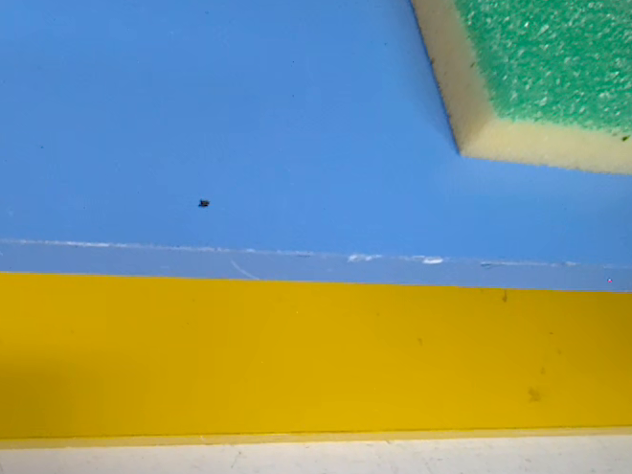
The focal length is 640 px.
Judging from the image, how far is the point at (403, 388) from the point at (349, 121) (inches)?
6.5 inches

Distance from the point at (256, 208) to the point at (385, 204) (inches)?
1.5 inches

In this picture, how far from the camera is the point at (349, 121) (inches)?
8.1 inches

If you stretched a string from the point at (421, 408) straight to the point at (546, 472), how long would it be (inches)?
2.9 inches

What's the z-distance of the point at (421, 408) from the camera (inches)?
13.1 inches

does the camera sit more than 20 inches from the point at (256, 208)
nope

